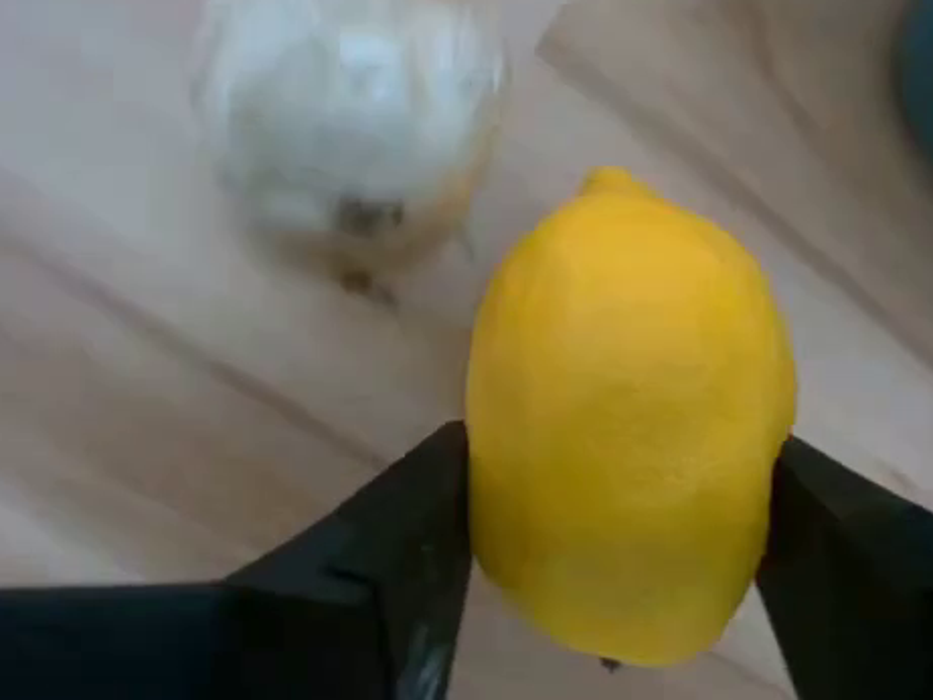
- Looking at this photo's reflection in a mirror, which side of the picture is the lemon on, right or left?
= left
- If the robot must leave behind whichever item appears nearer the top of the photo, which of the garlic bulb or the lemon does it take?
= the lemon
- The arm nudges the lemon directly toward the garlic bulb. In which image direction does the lemon move, right or left?
= left
- Were the photo printed and hung upside down on a wall, which of the lemon or the garlic bulb would be seen nearer the floor?
= the garlic bulb
